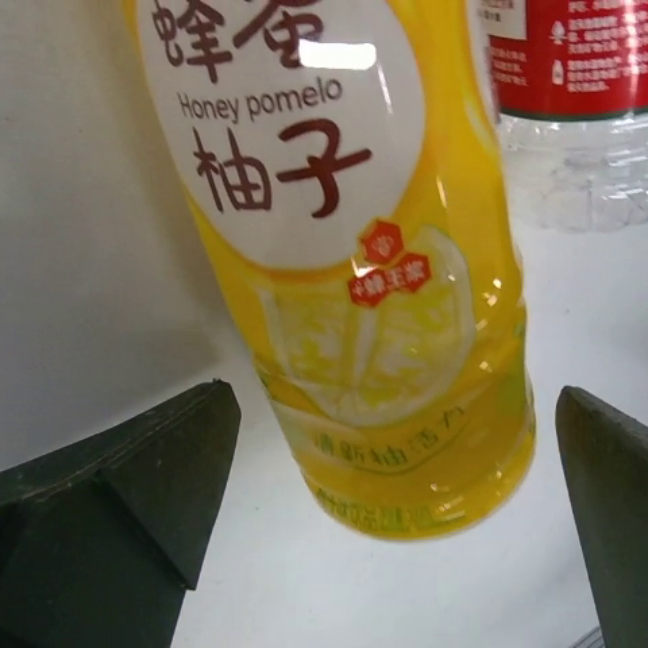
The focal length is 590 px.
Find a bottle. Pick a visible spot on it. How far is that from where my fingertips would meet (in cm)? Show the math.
Where the fingertips would meet: pixel (394, 396), depth ≈ 14.9 cm
Bottle: pixel (323, 104), depth ≈ 8.7 cm
Ahead = object depth − fingertip depth = 8.7 − 14.9 = -6.2 cm
Right of the fingertips ≈ -0.9 cm
Down from the fingertips ≈ -5.0 cm
Total distance = √(ahead² + right² + down²) = √((-6.2)² + (-0.9)² + (-5.0)²) = 8.0 cm
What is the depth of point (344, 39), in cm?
8.3
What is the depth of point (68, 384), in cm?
14.0
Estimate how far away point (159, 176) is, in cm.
13.2
